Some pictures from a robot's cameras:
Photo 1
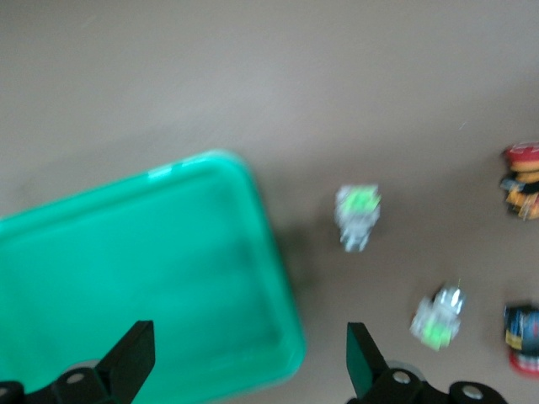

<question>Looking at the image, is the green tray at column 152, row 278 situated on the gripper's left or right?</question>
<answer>Left</answer>
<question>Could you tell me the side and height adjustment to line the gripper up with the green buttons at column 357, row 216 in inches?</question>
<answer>3.9 inches right; 1.4 inches up</answer>
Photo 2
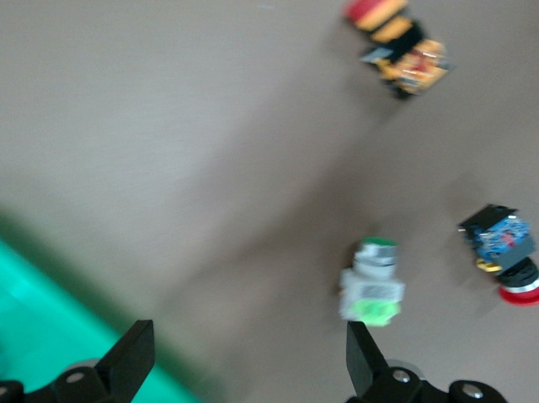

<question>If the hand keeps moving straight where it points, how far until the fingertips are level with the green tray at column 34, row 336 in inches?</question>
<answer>3.0 inches</answer>
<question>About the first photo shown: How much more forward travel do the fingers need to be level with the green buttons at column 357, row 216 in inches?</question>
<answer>7.3 inches</answer>
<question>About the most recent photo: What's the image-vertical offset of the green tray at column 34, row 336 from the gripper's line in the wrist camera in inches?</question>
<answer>1.7 inches down</answer>
